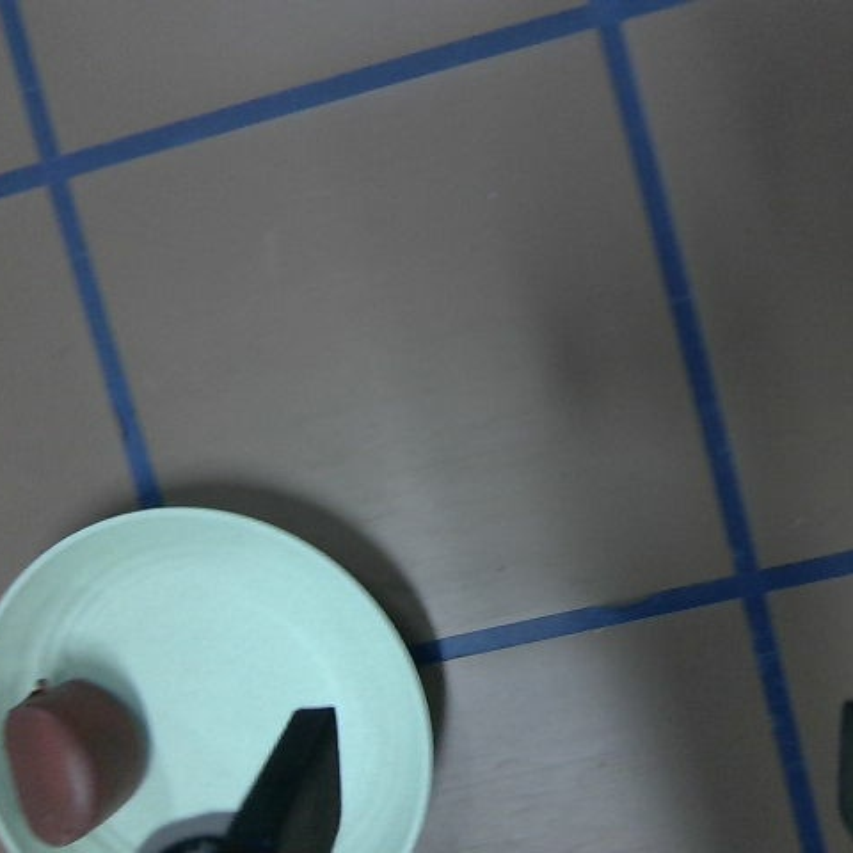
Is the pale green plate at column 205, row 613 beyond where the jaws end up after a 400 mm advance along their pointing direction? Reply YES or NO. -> NO
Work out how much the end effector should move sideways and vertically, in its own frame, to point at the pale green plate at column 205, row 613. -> Go 150 mm left and 44 mm down.
